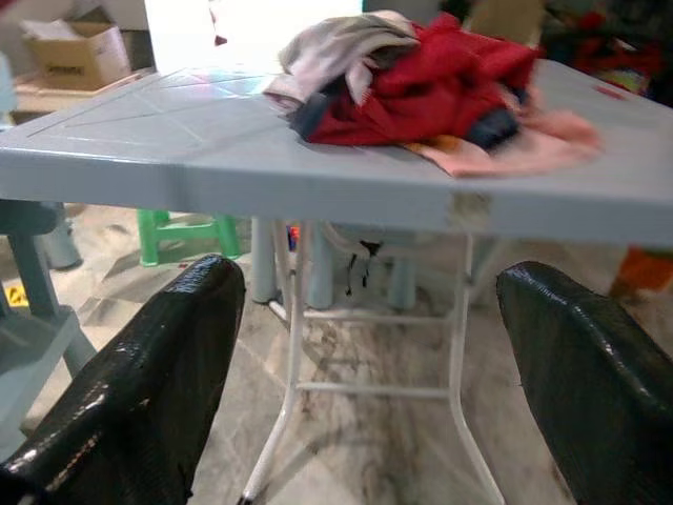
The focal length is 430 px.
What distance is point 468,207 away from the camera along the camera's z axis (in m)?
0.322

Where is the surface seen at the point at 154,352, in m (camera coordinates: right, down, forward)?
(-0.027, 0.016, 0.063)

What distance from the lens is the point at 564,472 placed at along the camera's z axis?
0.078m

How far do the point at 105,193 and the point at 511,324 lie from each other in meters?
0.324

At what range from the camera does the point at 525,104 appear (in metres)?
0.421

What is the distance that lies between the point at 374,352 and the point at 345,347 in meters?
0.080

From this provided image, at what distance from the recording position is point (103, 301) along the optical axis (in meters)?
1.280

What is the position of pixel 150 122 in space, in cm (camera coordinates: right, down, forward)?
(-17.8, -11.9, 40.4)

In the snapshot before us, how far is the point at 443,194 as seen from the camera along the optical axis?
317 mm

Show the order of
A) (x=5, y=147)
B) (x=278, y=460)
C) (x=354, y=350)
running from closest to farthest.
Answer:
(x=5, y=147)
(x=278, y=460)
(x=354, y=350)

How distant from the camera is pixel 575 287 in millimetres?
81

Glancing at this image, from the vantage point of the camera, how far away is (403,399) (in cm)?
101.8

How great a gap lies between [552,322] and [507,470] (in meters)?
0.959

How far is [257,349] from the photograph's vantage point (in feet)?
3.714

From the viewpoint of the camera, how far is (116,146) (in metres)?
0.339

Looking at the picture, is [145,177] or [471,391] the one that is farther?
[471,391]

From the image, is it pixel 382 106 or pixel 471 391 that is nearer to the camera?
pixel 382 106

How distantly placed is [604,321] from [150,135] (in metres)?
0.379

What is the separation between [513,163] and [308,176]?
0.543ft

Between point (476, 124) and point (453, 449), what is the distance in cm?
78.2

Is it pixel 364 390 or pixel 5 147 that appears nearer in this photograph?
pixel 5 147

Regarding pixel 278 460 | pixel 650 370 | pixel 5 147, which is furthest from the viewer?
pixel 278 460

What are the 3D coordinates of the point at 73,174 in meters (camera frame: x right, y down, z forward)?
(-0.202, -0.056, 0.324)
